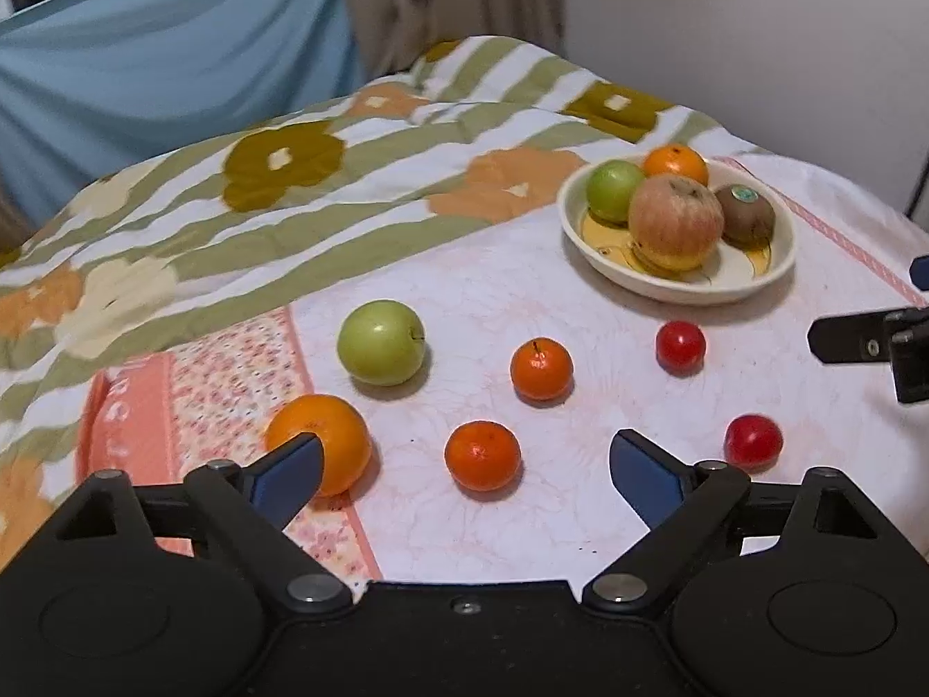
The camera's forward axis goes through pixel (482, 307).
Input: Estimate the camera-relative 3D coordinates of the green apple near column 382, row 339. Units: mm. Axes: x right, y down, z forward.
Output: -52, 10, 309
